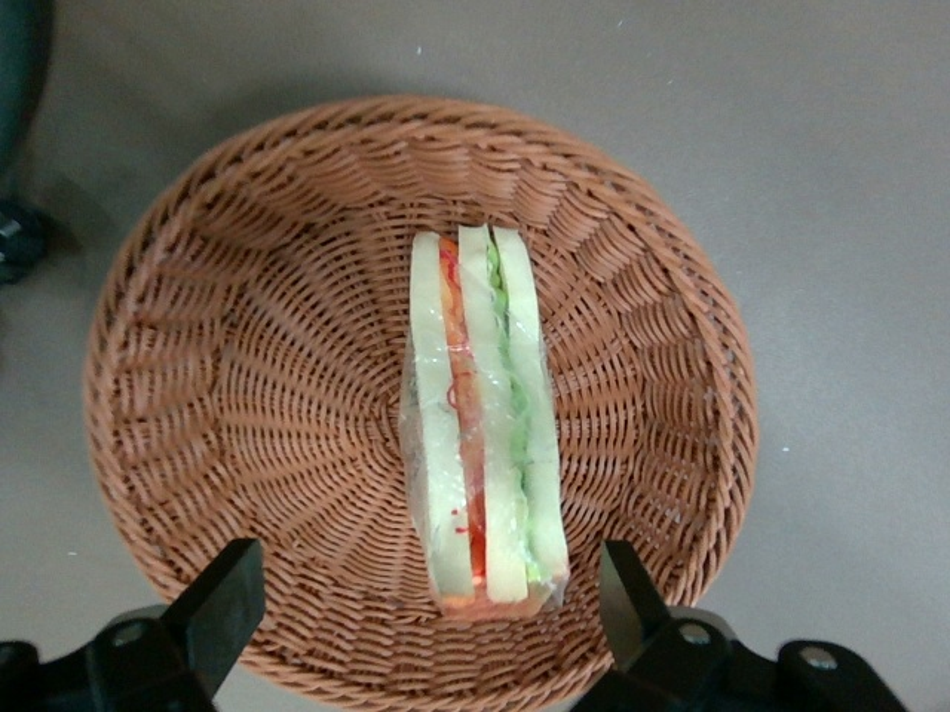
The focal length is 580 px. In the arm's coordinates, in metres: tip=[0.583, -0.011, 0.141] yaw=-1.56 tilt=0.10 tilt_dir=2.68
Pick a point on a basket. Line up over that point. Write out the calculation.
Basket: pixel (223, 386)
Spot straight below the gripper: (444, 509)
Error right in the image ≈ -0.123 m
Error up in the image ≈ 0.007 m
Image right, in the arm's axes = (cos(yaw), sin(yaw)) = (cos(-1.56), sin(-1.56)) = (0.011, -1.000)
Image up, in the arm's axes = (-sin(yaw), cos(yaw)) = (1.000, 0.011)
Move = error right × image right + error up × image up = -0.123 × (0.011, -1.000) + 0.007 × (1.000, 0.011) = (0.006, 0.123) m
New position = tip + move = (0.583, -0.011) + (0.006, 0.123) = (0.589, 0.112) m
Length of the move = √(0.006² + 0.123²) = 0.123 m
Lined up before moving (within 0.02 m)? 0.123 ≥ 0.02, so no
